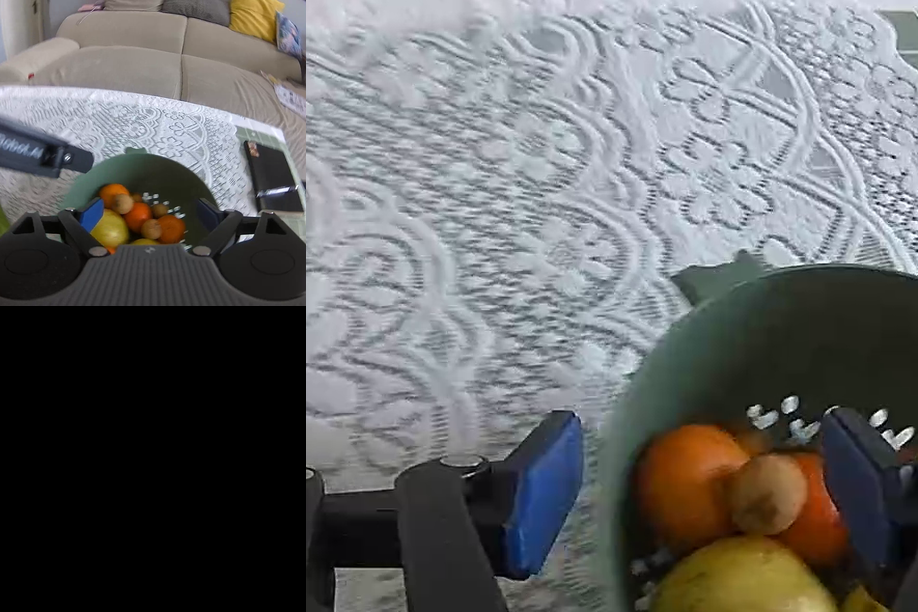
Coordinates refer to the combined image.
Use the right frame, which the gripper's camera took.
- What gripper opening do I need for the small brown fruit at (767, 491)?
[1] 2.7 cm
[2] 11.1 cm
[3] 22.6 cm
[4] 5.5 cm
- [1]
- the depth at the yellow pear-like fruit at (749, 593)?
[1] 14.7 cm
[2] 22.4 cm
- [2]
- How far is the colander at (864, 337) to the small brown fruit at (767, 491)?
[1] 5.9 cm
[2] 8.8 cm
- [2]
